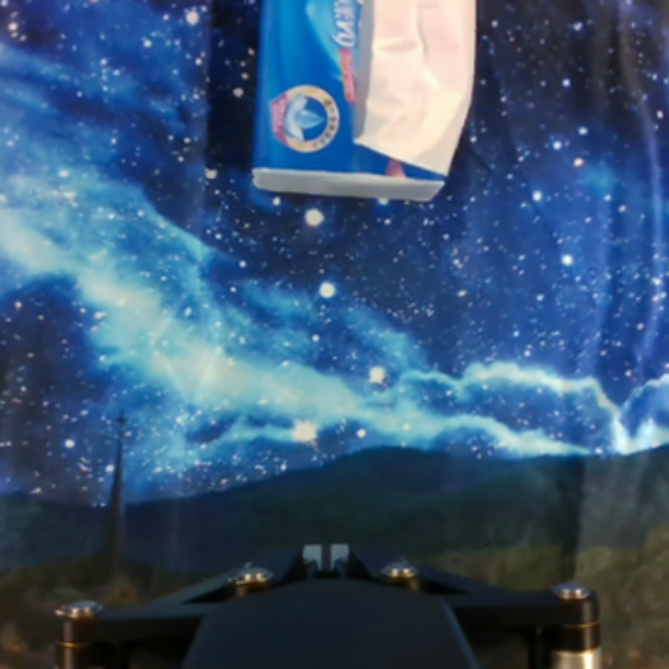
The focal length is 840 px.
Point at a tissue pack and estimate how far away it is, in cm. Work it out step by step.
Location: (365, 65)
Edge pixels: (258, 91), (466, 101)
Size in the image = sqrt((466 - 258)^2 + (101 - 91)^2) = 208 px
Real size: about 9.8 cm
Distance from the camera = focal length * real size / size in the image = 840 * 9.8 / 208 = 39.6 cm
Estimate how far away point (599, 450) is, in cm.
45.6
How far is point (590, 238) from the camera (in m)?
0.454
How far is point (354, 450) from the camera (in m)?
0.445
